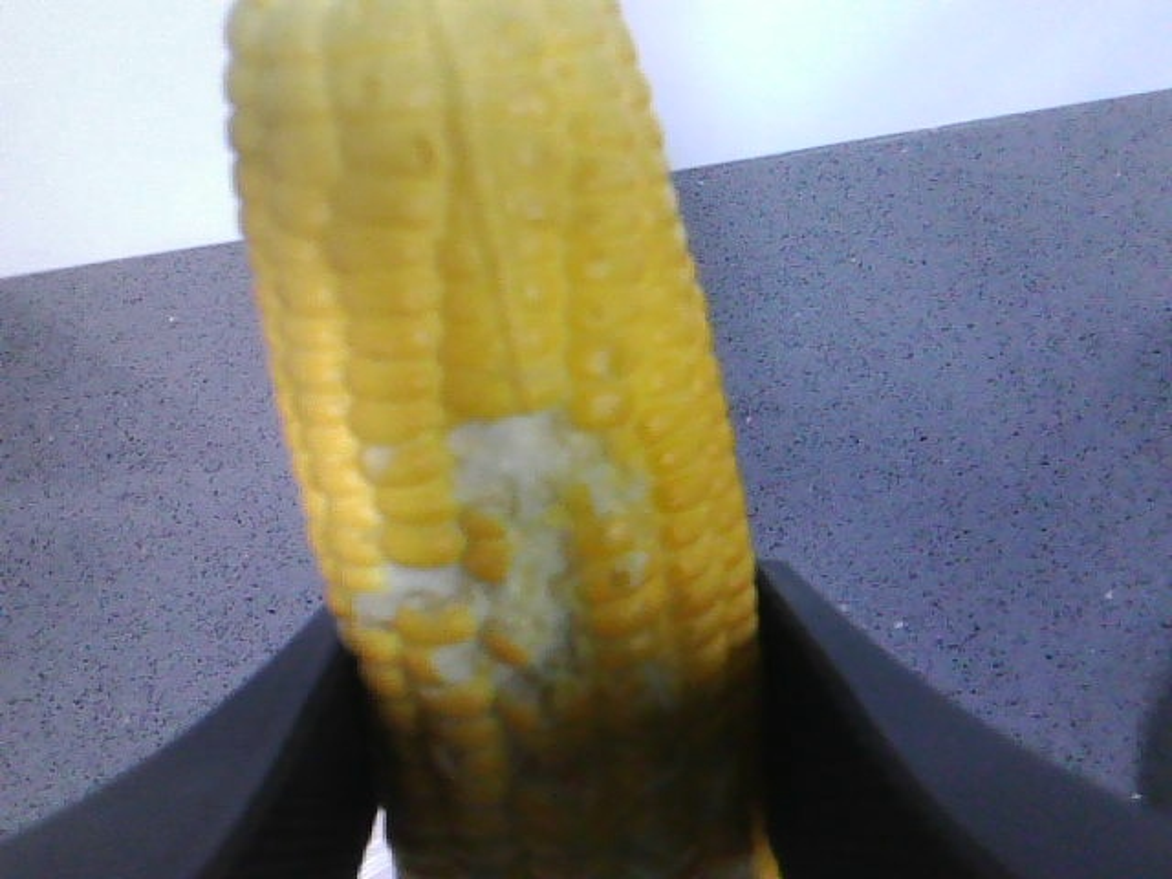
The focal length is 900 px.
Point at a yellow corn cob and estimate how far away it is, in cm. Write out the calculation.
Pixel: (499, 379)
Opposite edges: (298, 477), (720, 393)
Size in pixels = sqrt((720 - 298)**2 + (477 - 393)**2) = 430 px
Real size ~ 4.4 cm
Depth = focal length * real size / size in pixels = 900 * 4.4 / 430 = 9.2 cm
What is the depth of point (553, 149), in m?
0.082
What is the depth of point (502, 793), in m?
0.094
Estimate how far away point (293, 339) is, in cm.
8.8
